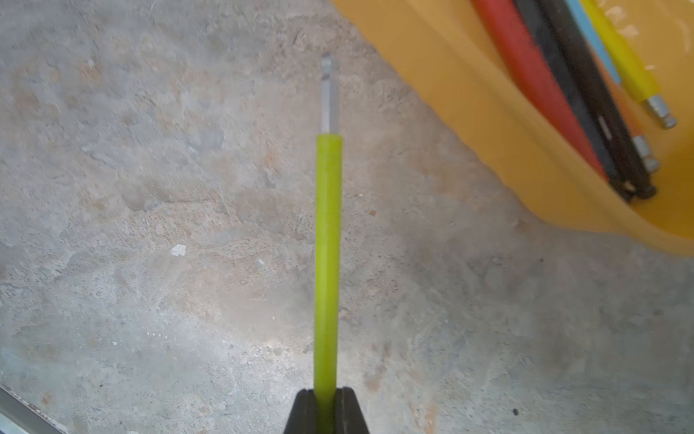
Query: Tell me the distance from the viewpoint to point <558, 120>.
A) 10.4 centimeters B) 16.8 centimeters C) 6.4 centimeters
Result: B
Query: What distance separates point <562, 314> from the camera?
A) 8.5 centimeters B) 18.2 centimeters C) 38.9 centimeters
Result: B
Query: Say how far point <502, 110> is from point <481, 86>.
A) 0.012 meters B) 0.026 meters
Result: A
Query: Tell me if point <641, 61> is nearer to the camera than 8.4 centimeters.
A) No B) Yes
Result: A
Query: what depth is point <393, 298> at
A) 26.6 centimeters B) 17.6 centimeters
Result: B
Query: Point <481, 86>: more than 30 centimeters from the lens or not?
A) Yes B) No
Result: B
